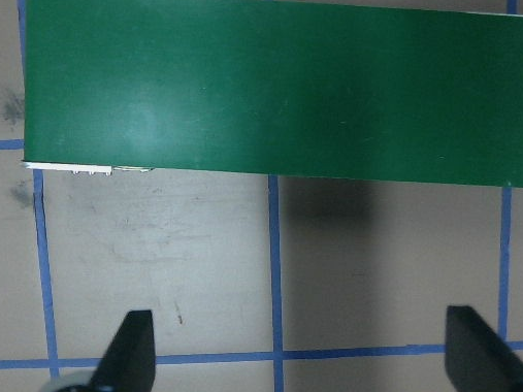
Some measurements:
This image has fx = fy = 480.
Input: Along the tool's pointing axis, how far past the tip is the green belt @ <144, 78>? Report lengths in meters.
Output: 0.263
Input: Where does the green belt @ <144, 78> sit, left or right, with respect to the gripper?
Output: left
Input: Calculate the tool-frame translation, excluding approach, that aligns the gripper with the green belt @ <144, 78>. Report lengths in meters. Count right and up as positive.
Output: [-0.111, 0.089]
